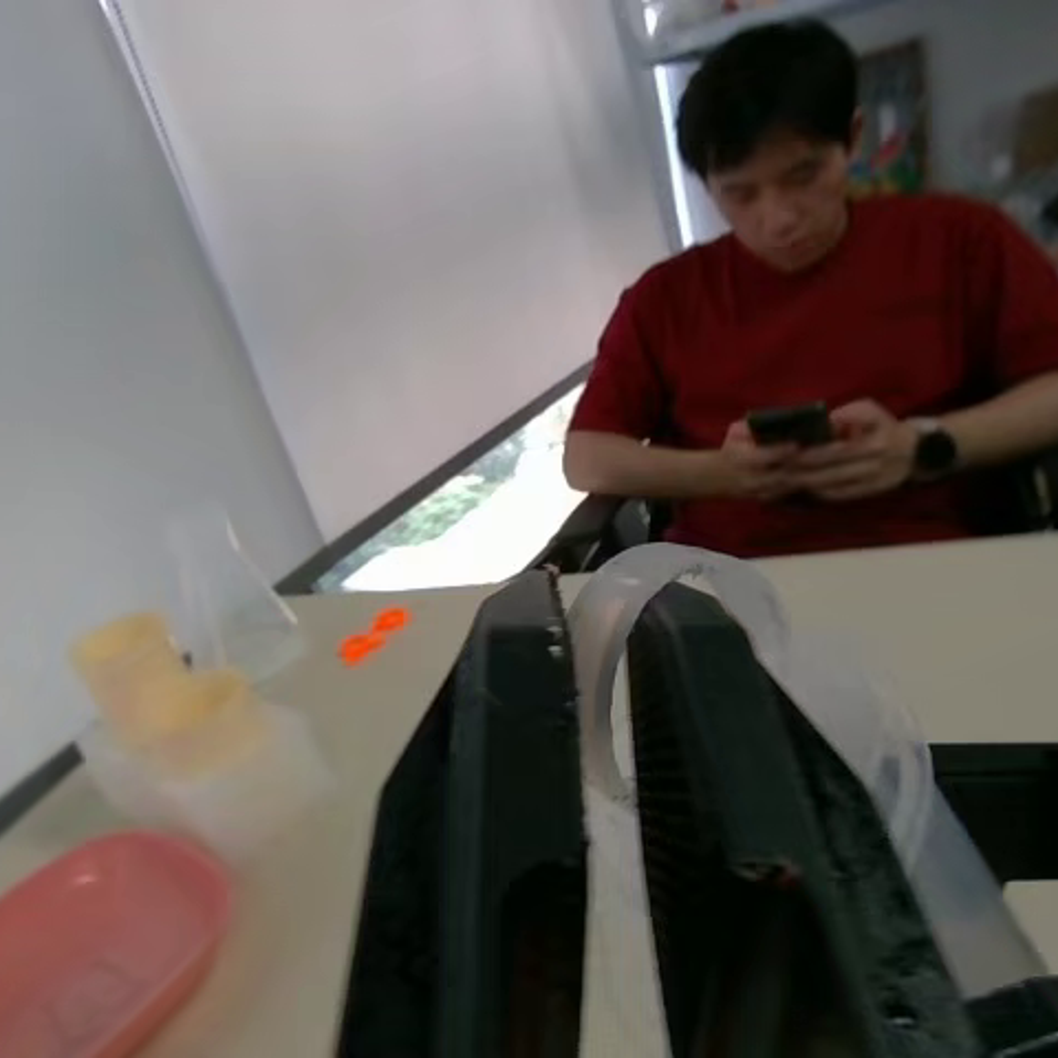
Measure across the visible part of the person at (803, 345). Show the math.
True size ≈ 51.0 cm
Edge pixels: (641, 498), (961, 197)
Size in pixels = √((961 - 641)² + (498 - 197)²) = 439 px
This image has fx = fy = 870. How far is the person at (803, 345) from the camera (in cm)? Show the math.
Depth = focal length · true size / size in pixels = 870 · 51.0 / 439 = 101.1 cm
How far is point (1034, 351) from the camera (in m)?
0.931
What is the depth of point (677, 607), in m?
0.085
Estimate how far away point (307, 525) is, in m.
0.981
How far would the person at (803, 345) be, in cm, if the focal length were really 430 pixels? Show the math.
Depth = focal length · true size / size in pixels = 430 · 51.0 / 439 = 50.0 cm
